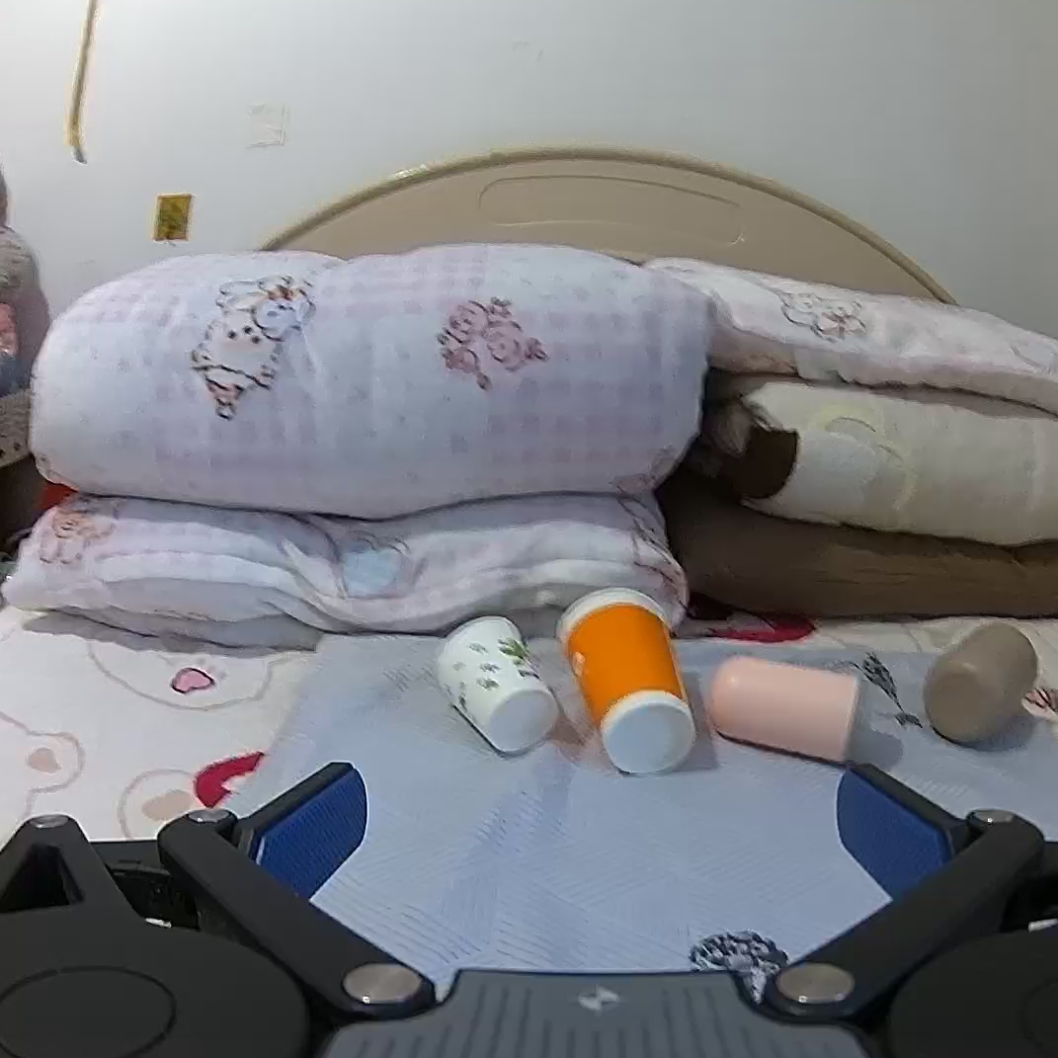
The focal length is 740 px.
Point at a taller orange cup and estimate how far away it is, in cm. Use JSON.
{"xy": [614, 636], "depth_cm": 52.8}
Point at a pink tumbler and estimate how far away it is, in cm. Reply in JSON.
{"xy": [763, 703], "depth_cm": 50.0}
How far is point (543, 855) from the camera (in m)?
0.40
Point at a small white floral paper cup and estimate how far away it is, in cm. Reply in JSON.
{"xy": [488, 677], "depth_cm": 48.9}
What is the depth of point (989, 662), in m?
0.51
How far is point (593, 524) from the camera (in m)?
0.64
